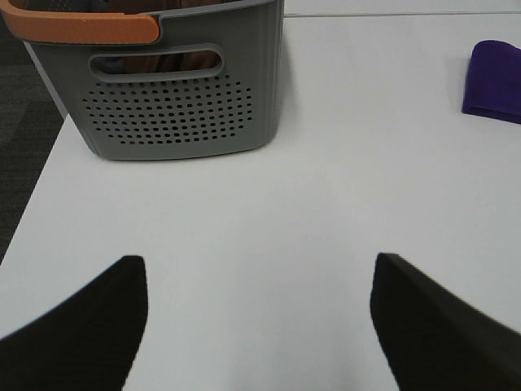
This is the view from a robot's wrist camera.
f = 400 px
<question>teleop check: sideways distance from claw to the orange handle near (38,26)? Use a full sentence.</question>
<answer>To be in line with the orange handle near (38,26), the fingertips should slide 17.5 cm to the left.</answer>
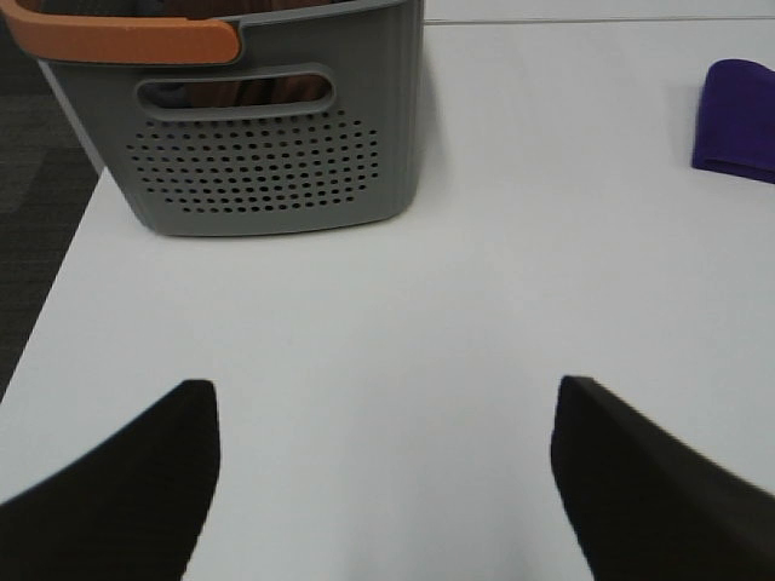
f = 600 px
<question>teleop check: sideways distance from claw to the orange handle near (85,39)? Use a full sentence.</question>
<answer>To be in line with the orange handle near (85,39), the fingertips should slide 16.0 cm to the left.</answer>
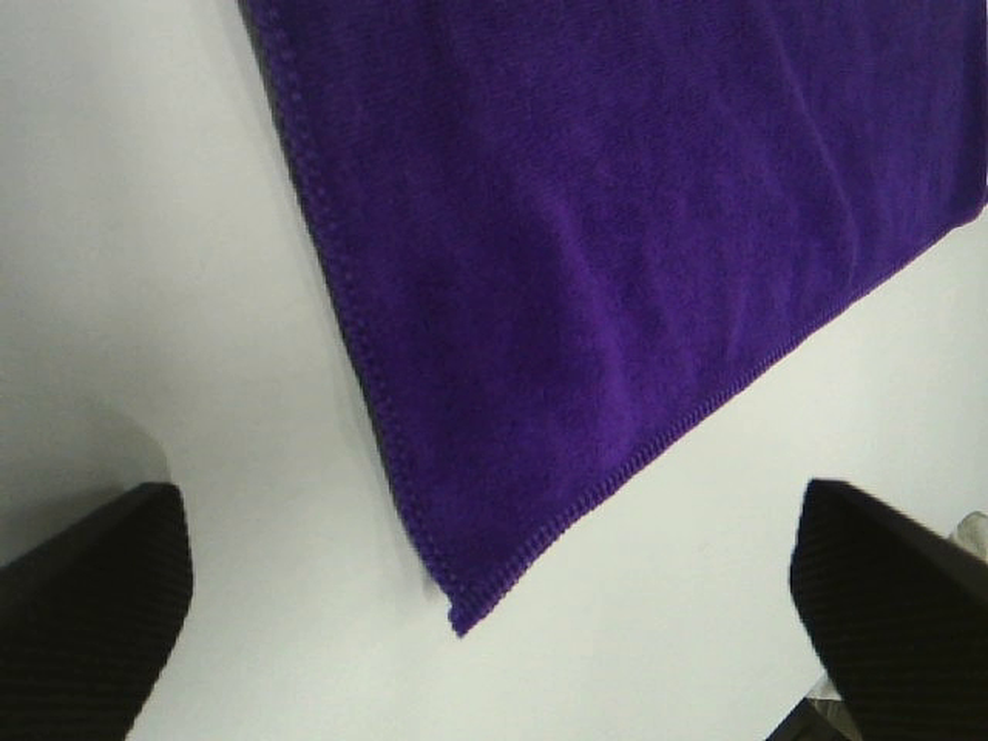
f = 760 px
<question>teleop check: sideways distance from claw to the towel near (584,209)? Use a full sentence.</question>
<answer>To be in line with the towel near (584,209), the fingertips should slide 2.3 cm to the right.</answer>
